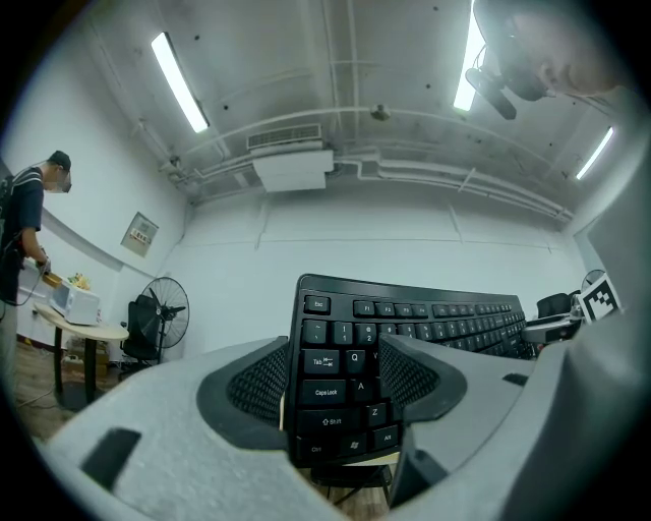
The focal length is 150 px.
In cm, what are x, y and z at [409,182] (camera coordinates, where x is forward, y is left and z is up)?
(214.0, -130.0, 124.4)

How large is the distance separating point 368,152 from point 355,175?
0.63 meters

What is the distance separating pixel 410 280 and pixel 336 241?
2.998 ft

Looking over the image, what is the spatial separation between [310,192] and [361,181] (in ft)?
2.67

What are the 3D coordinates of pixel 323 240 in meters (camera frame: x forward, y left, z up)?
(1.784, 0.048, 0.229)

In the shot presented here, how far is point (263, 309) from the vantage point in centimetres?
149.0

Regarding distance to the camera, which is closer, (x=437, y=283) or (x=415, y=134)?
(x=437, y=283)

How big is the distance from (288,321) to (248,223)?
1.50 meters

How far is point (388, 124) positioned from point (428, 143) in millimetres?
590

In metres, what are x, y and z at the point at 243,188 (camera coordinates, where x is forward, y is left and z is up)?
(2.250, 1.413, 1.199)

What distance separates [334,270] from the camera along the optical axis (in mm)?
1606

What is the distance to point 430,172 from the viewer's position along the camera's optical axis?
1531mm

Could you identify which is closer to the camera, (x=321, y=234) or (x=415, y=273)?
(x=415, y=273)

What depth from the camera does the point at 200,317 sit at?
1.50 meters

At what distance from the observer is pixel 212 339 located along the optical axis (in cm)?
138.5

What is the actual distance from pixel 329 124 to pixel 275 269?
1855 millimetres

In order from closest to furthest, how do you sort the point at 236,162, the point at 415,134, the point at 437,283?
the point at 437,283, the point at 415,134, the point at 236,162

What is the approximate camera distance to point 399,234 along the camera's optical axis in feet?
5.66

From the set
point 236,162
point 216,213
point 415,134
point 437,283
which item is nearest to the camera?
point 437,283

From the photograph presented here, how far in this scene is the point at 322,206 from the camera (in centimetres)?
205.2

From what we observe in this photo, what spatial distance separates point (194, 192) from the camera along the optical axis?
216.3cm

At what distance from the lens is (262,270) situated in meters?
1.69

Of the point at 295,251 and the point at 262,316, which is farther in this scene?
the point at 295,251
